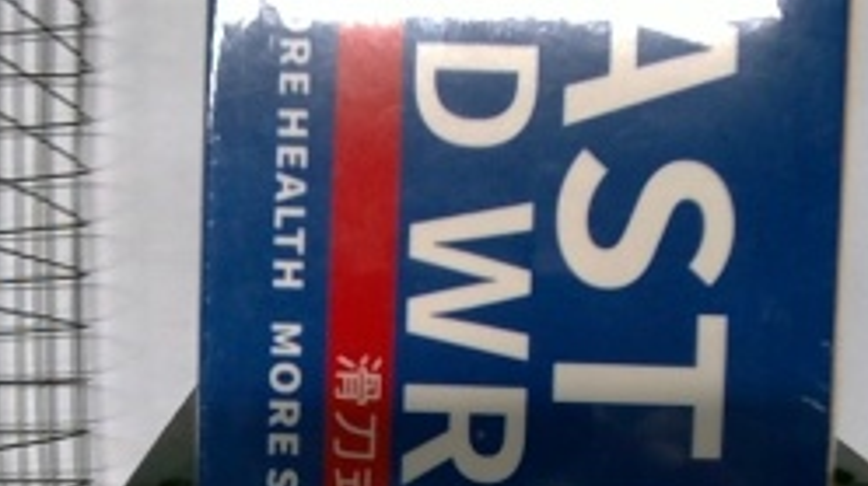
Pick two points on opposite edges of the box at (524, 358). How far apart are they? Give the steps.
Actual span ≈ 4.6 cm
Edges: (201, 351), (830, 365)
Span in pixels = √((830 − 201)² + (365 − 351)²) = 629 px
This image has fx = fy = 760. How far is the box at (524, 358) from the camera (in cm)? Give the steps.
Depth = focal length × actual span ÷ span in pixels = 760 × 4.6 ÷ 629 = 5.6 cm
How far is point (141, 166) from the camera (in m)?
0.198
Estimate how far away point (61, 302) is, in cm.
20.0
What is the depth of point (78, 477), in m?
0.200
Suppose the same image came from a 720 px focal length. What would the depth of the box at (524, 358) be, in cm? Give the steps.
Depth = focal length × actual span ÷ span in pixels = 720 × 4.6 ÷ 629 = 5.3 cm
